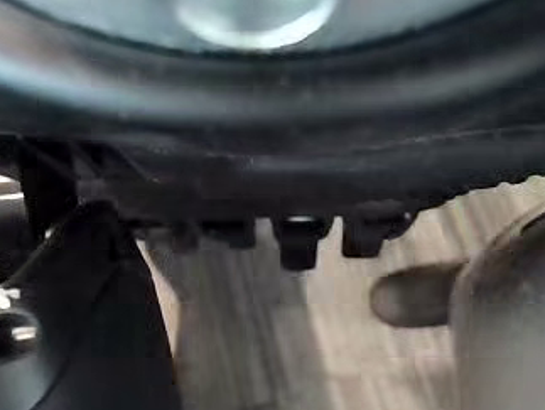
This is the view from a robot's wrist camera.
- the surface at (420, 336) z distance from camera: 571 mm.
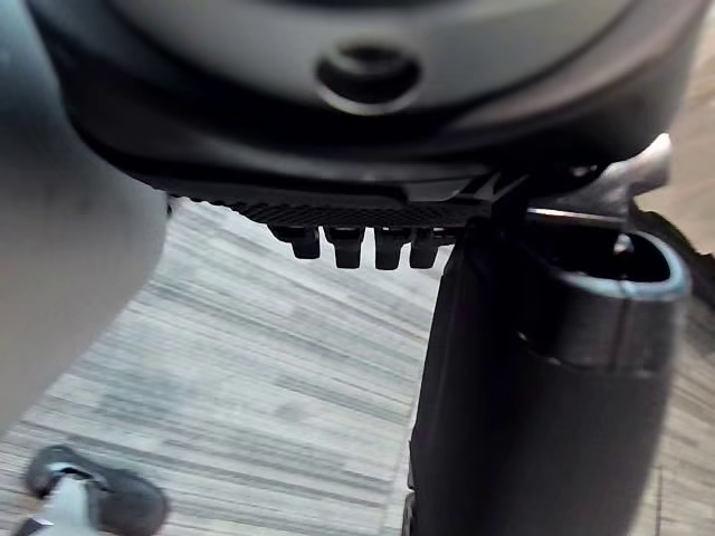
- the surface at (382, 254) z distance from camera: 134 mm.
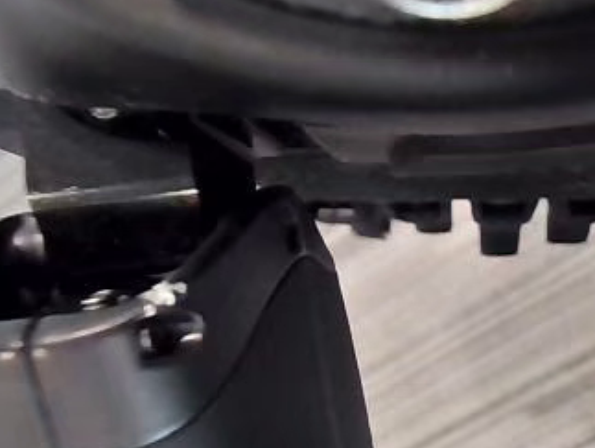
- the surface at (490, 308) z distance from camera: 587 mm.
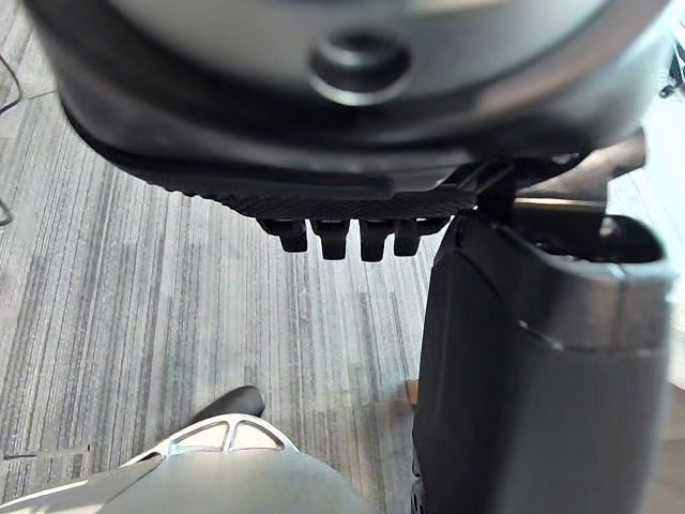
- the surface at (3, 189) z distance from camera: 553 mm.
